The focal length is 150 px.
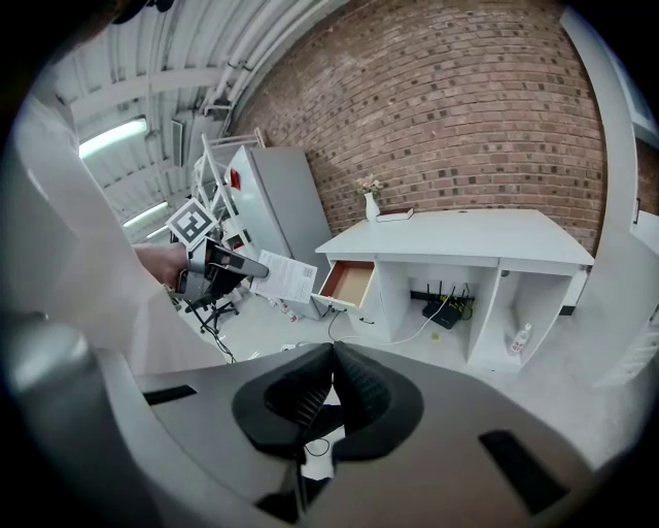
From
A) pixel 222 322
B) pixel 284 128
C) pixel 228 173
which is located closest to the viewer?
pixel 228 173

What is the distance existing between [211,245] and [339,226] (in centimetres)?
139.6

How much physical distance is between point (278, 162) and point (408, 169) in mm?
970

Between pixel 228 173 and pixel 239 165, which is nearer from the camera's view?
pixel 239 165

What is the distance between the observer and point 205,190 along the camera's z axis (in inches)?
75.01

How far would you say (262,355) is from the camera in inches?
50.59

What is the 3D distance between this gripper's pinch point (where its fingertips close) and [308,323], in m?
1.54

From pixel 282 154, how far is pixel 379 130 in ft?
2.51

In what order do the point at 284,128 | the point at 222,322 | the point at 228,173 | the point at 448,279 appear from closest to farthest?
the point at 448,279
the point at 228,173
the point at 284,128
the point at 222,322

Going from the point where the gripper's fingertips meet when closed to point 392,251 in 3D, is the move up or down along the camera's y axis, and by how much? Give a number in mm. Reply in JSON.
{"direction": "up", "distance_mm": 92}

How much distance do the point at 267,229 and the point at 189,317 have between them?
2.84m

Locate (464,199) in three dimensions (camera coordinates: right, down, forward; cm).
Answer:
(89.0, -39.2, 77.9)

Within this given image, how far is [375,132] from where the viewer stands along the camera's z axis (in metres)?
0.91

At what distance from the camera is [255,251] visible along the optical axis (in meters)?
1.54

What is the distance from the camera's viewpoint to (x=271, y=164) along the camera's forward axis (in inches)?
41.16

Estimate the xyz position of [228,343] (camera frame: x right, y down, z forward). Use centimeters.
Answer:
(-117.1, 99.0, 153.8)

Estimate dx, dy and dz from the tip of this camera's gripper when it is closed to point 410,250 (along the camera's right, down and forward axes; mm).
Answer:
(350, -95, 493)

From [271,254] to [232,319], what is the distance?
229.2 centimetres

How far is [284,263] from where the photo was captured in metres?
0.32

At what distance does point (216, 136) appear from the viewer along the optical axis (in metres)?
1.68

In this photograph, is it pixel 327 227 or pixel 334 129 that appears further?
pixel 327 227

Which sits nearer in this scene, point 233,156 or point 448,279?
point 448,279

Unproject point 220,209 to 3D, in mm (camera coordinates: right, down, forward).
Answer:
(-1600, -757, 2031)

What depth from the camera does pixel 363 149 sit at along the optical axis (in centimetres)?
102.5

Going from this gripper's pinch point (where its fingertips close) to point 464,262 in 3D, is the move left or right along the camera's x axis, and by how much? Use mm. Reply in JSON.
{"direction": "right", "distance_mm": 514}

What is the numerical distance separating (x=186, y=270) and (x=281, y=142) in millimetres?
1805

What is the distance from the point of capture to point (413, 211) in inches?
40.18
